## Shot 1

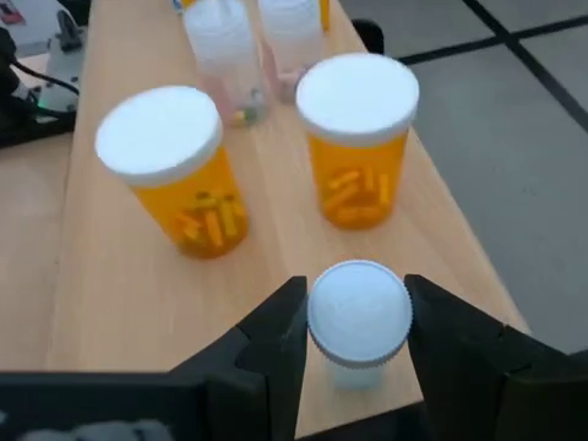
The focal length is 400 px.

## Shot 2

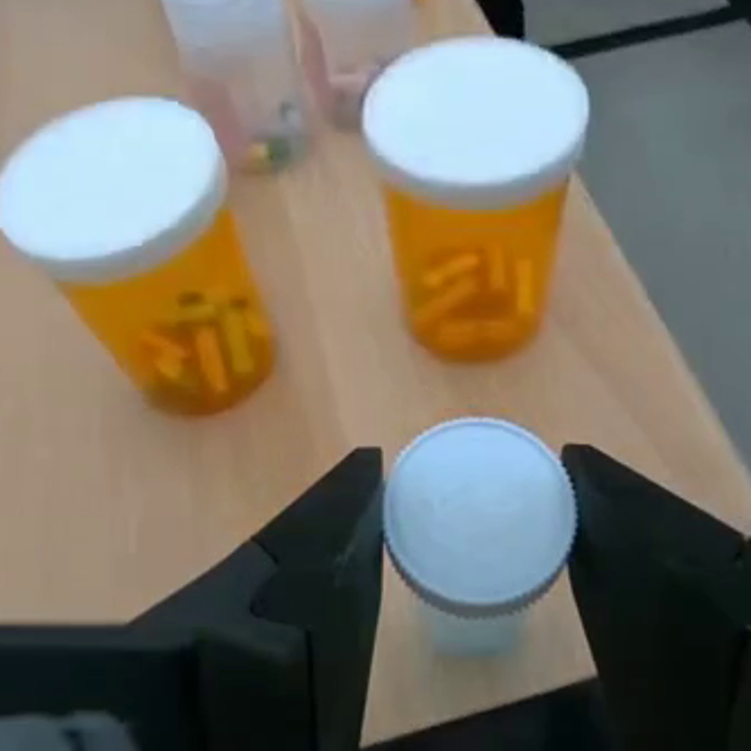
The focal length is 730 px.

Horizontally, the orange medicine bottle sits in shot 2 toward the left.
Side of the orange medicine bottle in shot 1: left.
